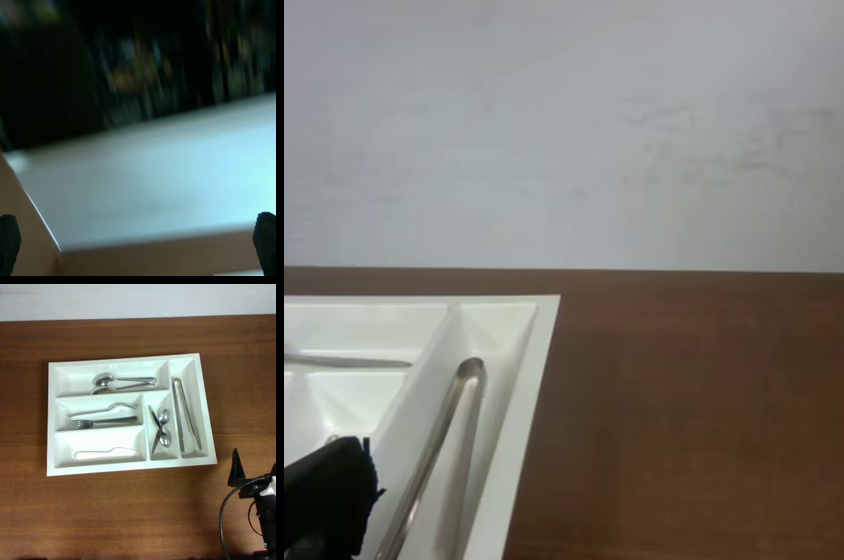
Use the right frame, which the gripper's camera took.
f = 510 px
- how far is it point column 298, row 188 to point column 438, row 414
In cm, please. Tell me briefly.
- It comes to 42.2 centimetres.
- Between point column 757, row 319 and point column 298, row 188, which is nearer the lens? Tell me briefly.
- Point column 757, row 319, it seems.
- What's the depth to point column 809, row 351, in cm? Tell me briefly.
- Approximately 44.9 centimetres.
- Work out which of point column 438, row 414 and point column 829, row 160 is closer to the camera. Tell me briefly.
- Point column 438, row 414 is closer.
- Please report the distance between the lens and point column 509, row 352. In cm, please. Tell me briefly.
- The depth is 46.2 centimetres.
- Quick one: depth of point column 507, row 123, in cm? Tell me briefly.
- Somewhere near 59.2 centimetres.
